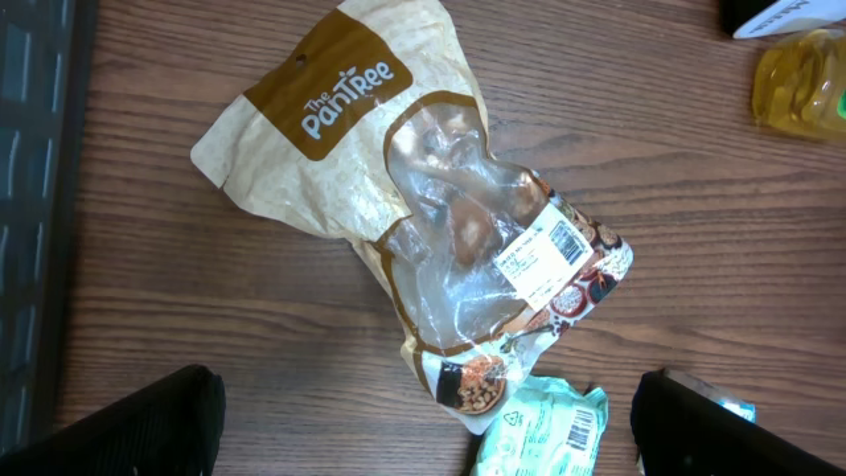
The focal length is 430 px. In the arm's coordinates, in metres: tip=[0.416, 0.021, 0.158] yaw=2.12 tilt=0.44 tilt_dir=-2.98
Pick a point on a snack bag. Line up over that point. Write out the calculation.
Snack bag: pixel (341, 151)
Where the gripper would land: (374, 281)
Gap right in the picture ≈ -0.018 m
Gap up in the picture ≈ 0.068 m
Picture right, in the arm's axes = (cos(yaw), sin(yaw)) = (cos(2.12), sin(2.12)) = (-0.522, 0.853)
Picture up, in the arm's axes = (-sin(yaw), cos(yaw)) = (-0.853, -0.522)
Move = gap right · picture right + gap up · picture up = -0.018 · (-0.522, 0.853) + 0.068 · (-0.853, -0.522) = (-0.049, -0.051) m
New position = tip + move = (0.416, 0.021) + (-0.049, -0.051) = (0.367, -0.030) m
Length of the move = √((-0.049)² + (-0.051)²) = 0.071 m
Lined up before the move (within 0.02 m)? 0.071 ≥ 0.02, so no
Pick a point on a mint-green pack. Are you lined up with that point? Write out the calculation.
Mint-green pack: pixel (547, 427)
Where the gripper would land: (374, 281)
Gap right in the picture ≈ 0.103 m
Gap up in the picture ≈ -0.089 m
Picture right, in the arm's axes = (cos(yaw), sin(yaw)) = (cos(2.12), sin(2.12)) = (-0.522, 0.853)
Picture up, in the arm's axes = (-sin(yaw), cos(yaw)) = (-0.853, -0.522)
Move = gap right · picture right + gap up · picture up = 0.103 · (-0.522, 0.853) + (-0.089) · (-0.853, -0.522) = (0.022, 0.134) m
New position = tip + move = (0.416, 0.021) + (0.022, 0.134) = (0.438, 0.155) m
Length of the move = √(0.022² + 0.134²) = 0.136 m
Lined up (within 0.02 m)? 0.136 ≥ 0.02, so no
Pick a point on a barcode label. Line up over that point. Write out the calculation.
Barcode label: pixel (583, 422)
Where the gripper would land: (374, 281)
Gap right in the picture ≈ 0.128 m
Gap up in the picture ≈ -0.088 m
Picture right, in the arm's axes = (cos(yaw), sin(yaw)) = (cos(2.12), sin(2.12)) = (-0.522, 0.853)
Picture up, in the arm's axes = (-sin(yaw), cos(yaw)) = (-0.853, -0.522)
Move = gap right · picture right + gap up · picture up = 0.128 · (-0.522, 0.853) + (-0.088) · (-0.853, -0.522) = (0.008, 0.155) m
New position = tip + move = (0.416, 0.021) + (0.008, 0.155) = (0.424, 0.176) m
Length of the move = √(0.008² + 0.155²) = 0.155 m
Lined up before the move (within 0.02 m)? 0.155 ≥ 0.02, so no
